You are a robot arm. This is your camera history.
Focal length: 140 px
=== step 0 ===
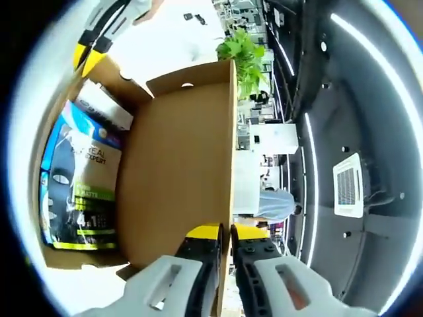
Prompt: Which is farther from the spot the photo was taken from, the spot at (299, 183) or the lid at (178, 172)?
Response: spot at (299, 183)

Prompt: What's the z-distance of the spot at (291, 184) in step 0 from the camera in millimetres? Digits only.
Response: 4869

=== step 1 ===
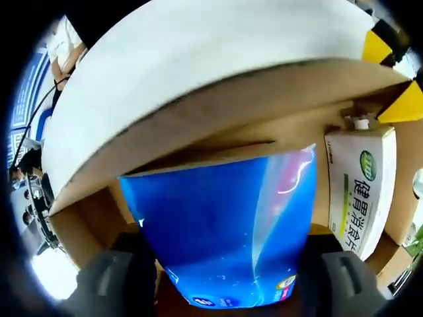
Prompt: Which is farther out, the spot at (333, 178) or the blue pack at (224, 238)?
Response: spot at (333, 178)

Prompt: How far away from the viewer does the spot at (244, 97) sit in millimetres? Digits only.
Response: 101

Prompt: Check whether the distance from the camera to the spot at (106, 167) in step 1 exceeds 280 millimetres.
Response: no

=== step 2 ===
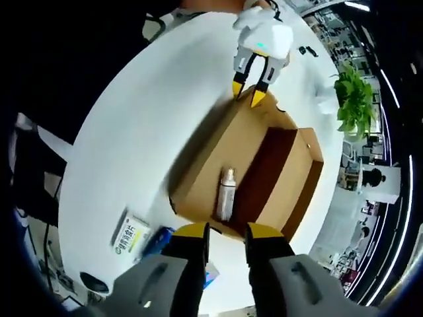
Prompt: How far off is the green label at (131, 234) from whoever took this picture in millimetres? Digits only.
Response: 208

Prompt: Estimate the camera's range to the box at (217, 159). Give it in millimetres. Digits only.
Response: 315

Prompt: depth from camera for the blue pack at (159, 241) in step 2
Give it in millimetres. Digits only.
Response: 235

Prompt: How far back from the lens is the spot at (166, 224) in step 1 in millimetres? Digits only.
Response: 59

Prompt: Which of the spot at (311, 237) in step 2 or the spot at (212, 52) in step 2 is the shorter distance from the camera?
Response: spot at (212, 52) in step 2

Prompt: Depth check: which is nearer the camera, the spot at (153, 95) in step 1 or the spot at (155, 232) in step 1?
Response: spot at (155, 232) in step 1

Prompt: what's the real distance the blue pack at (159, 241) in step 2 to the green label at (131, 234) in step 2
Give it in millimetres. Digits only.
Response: 61

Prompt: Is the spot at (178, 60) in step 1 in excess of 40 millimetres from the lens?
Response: yes

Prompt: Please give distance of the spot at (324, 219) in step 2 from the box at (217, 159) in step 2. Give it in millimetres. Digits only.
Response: 875

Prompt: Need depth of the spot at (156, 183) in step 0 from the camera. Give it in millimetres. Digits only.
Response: 165

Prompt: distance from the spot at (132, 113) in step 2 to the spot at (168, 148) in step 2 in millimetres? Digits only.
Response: 107

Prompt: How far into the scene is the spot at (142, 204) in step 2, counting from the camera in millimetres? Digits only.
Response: 243

